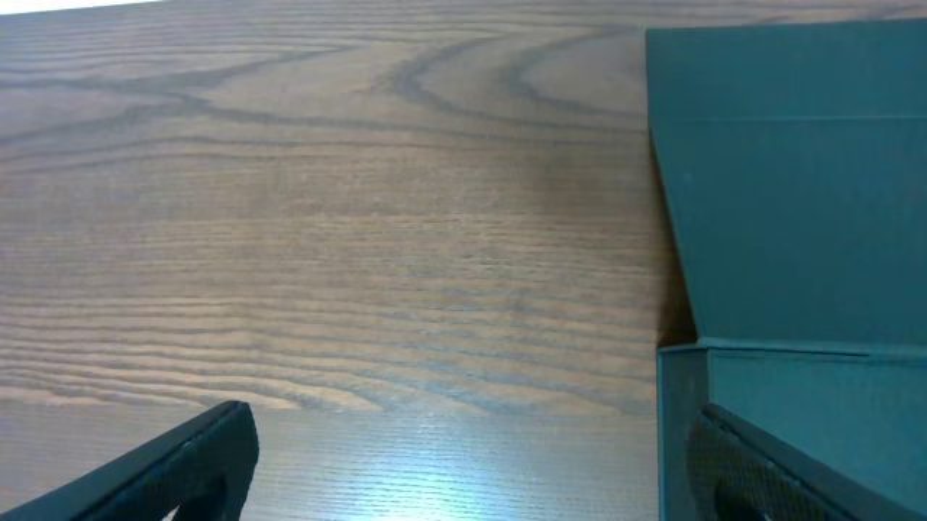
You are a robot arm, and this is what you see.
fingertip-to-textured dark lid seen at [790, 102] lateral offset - right by 0.234 meters
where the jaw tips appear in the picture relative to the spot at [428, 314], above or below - below
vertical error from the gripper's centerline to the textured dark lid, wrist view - up by 0.027 meters
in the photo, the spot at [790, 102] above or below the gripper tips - above
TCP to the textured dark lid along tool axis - 0.283 meters
